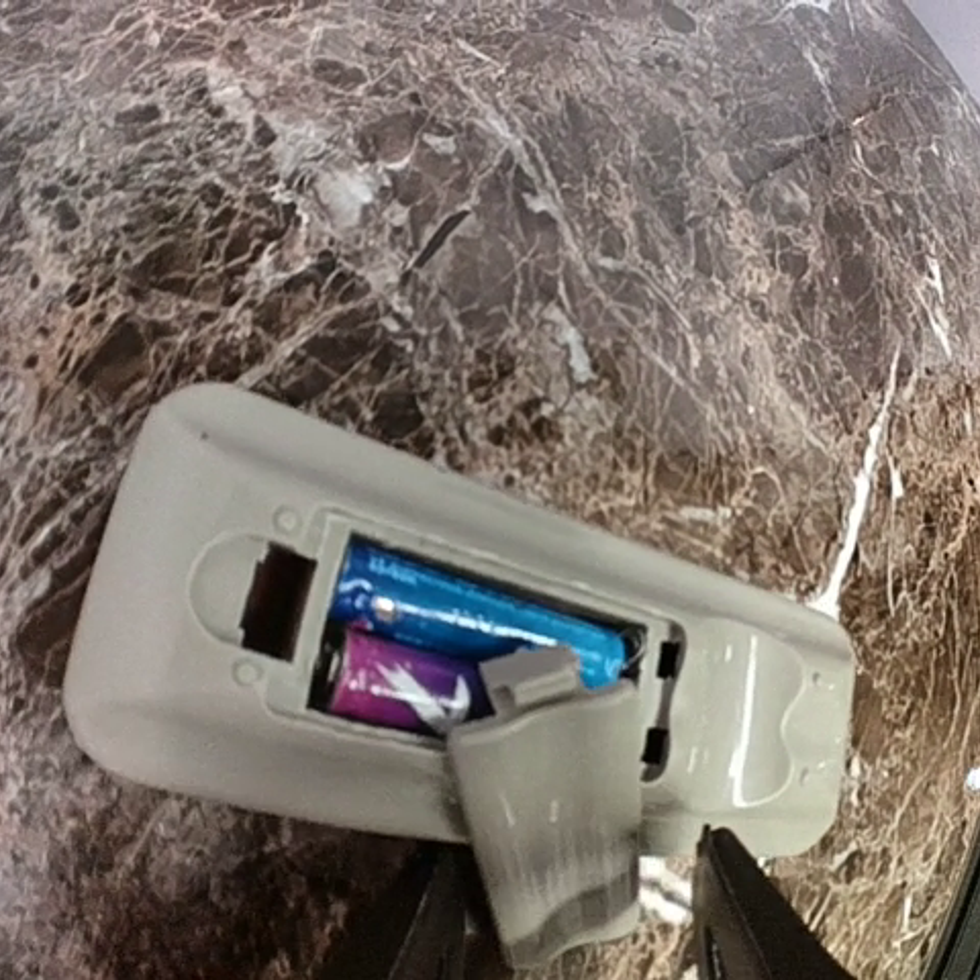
estimated depth of the blue battery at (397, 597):
80 millimeters.
finger alignment to the blue battery:
Left 22 millimeters, up 43 millimeters.
the pale grey battery cover at (546, 770) fingertip range:
23 millimeters.
